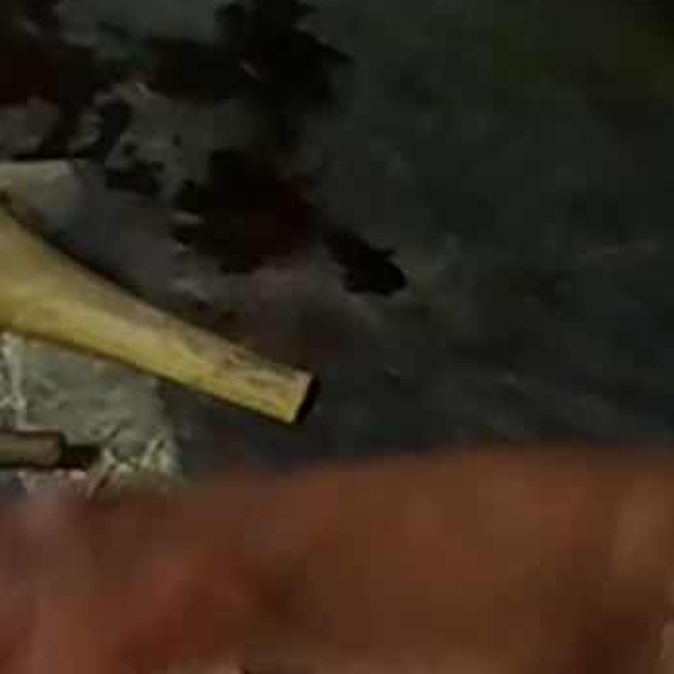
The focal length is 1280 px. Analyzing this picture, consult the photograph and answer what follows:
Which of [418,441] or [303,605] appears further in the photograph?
[418,441]

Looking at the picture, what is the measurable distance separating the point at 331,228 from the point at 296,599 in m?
1.258

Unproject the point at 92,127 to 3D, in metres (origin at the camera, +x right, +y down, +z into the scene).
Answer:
(-0.301, -0.257, 1.629)

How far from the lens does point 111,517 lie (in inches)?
13.17

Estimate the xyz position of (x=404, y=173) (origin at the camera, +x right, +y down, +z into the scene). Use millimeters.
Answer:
(93, -219, 1743)

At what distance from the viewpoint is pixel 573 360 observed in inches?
56.33

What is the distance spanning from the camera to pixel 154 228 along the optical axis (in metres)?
1.471

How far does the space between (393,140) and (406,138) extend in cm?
2.7

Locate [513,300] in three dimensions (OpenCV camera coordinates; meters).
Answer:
(0.209, -0.043, 1.503)

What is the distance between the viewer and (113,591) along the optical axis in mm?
329

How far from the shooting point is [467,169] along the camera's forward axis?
1.689 m

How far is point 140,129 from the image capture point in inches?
69.02

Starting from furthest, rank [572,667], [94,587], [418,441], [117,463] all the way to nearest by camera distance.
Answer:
[418,441], [117,463], [572,667], [94,587]

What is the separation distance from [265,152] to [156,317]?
1.047m

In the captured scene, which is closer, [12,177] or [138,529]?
[138,529]

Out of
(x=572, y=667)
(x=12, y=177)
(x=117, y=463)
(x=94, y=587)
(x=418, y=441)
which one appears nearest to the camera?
(x=94, y=587)

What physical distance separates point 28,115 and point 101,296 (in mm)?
1115

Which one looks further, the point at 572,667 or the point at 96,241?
the point at 96,241

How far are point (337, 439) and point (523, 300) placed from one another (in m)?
0.316

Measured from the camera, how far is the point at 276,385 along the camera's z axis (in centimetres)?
61.3

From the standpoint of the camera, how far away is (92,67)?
1.870m

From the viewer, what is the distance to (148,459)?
61.3 cm

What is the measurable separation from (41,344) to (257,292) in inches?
30.02
